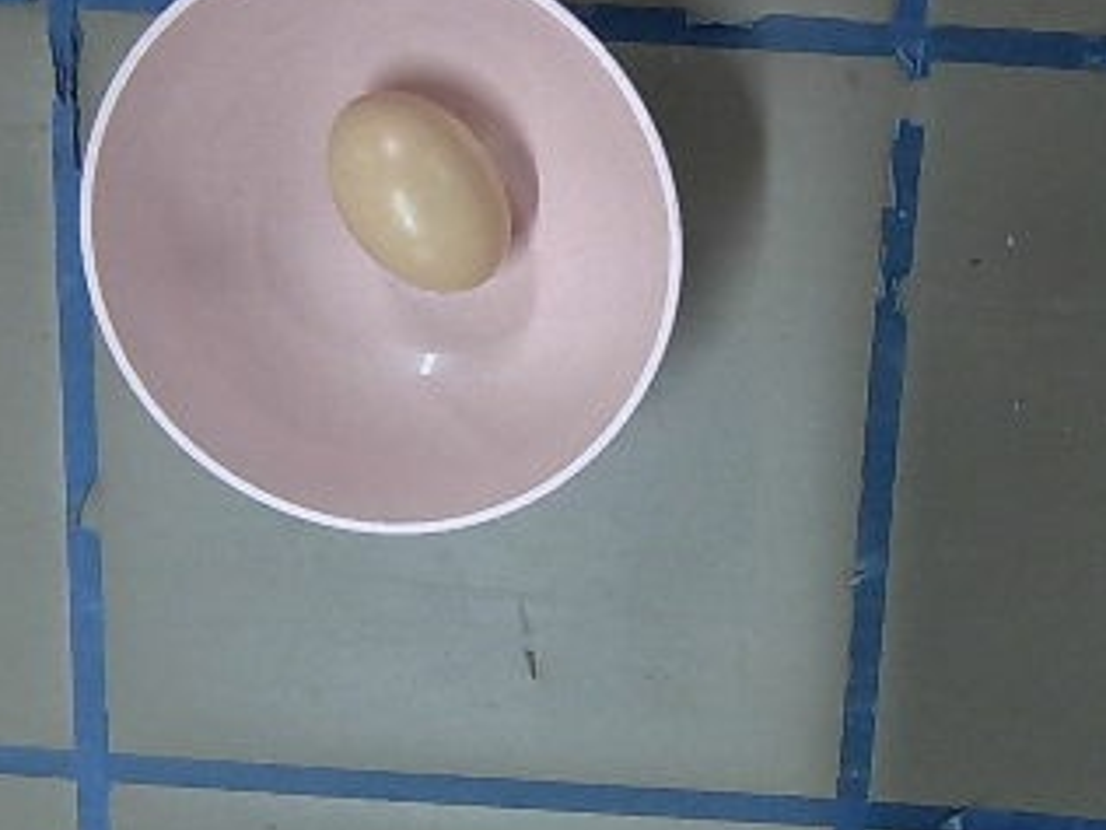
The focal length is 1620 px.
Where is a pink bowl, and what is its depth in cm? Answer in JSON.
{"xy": [358, 400], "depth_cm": 44.6}
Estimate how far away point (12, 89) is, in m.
0.454
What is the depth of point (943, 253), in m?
0.459
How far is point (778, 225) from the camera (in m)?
0.459
